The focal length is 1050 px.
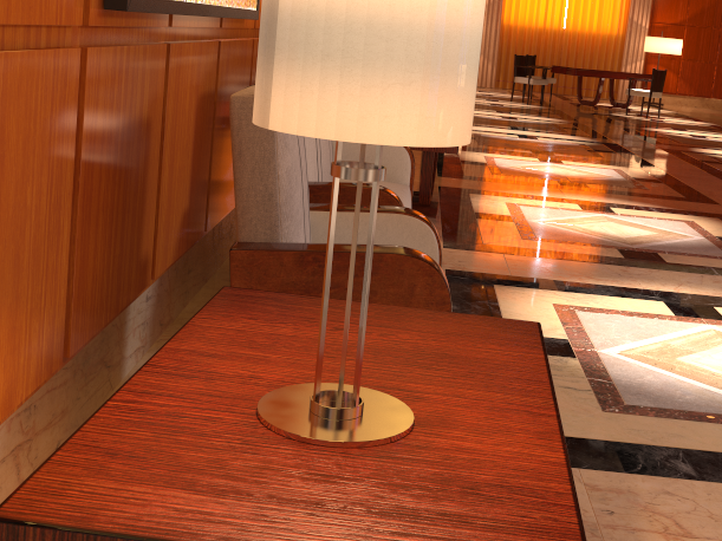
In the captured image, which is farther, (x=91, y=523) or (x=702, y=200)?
(x=702, y=200)

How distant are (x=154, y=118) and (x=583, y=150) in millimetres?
9044

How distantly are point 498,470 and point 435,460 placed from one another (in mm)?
92

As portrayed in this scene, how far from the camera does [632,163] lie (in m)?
10.7

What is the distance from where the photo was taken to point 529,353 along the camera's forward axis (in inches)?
83.3

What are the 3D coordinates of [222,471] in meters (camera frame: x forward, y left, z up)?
(1.47, 0.19, -0.27)

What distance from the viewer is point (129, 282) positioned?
3.06 metres

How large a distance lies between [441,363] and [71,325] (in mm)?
1020

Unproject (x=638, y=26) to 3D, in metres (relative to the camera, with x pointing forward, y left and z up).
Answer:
(23.21, -6.32, 5.53)

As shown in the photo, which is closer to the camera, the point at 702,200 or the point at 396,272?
the point at 396,272

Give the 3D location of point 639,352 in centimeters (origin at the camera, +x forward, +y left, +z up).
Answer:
(408, -108, -32)

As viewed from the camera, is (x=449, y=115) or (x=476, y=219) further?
(x=476, y=219)

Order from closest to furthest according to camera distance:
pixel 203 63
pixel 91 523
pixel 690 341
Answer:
pixel 91 523
pixel 203 63
pixel 690 341

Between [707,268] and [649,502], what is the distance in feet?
10.8

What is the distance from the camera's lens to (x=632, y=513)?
2700 mm

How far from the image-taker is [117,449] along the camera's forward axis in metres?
1.51

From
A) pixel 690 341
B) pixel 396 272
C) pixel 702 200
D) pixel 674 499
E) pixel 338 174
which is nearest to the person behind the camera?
pixel 338 174

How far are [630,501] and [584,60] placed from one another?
2196 cm

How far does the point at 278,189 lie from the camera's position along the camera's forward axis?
8.85 feet

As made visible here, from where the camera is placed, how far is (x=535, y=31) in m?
23.4

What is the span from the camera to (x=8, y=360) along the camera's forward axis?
2.19 m

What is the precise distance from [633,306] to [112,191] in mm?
2796

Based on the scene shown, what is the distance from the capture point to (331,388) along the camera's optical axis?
70.7 inches
